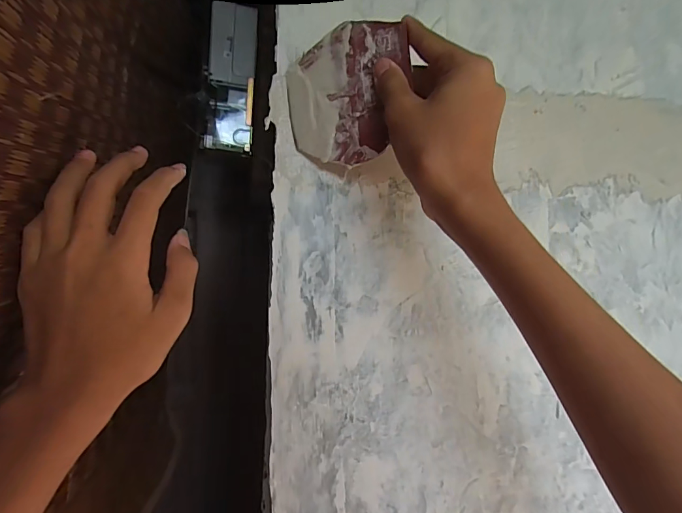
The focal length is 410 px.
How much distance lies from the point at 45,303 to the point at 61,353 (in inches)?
1.14

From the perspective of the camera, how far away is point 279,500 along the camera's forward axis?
0.318m

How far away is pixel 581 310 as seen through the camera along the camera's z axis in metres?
0.198

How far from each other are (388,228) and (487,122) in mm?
116

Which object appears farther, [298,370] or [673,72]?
[673,72]

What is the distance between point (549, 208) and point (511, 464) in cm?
21.6

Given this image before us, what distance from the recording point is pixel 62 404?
8.41 inches

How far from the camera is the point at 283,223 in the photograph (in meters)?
0.318

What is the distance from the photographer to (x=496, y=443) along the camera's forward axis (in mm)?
342

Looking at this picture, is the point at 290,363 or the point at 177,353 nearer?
the point at 290,363

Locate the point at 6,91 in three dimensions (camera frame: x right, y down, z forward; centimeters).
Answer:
(-15.9, -7.8, 19.6)

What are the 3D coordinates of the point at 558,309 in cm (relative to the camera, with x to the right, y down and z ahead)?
(10.6, 2.6, 20.2)

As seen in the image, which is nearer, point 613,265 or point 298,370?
point 298,370

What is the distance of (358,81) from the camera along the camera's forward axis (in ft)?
0.970

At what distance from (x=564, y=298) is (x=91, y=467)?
1.449 ft

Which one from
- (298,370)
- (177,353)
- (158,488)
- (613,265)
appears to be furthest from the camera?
(177,353)

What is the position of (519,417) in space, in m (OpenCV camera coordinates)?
(0.148, 0.134, 0.343)

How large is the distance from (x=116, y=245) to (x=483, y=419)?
302mm

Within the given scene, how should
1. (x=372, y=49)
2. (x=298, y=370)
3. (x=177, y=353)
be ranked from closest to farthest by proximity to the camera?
(x=372, y=49), (x=298, y=370), (x=177, y=353)

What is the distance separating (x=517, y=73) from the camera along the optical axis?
1.134 ft

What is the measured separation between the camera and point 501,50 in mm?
343

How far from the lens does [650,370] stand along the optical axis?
0.187m

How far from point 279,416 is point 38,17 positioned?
0.288 meters
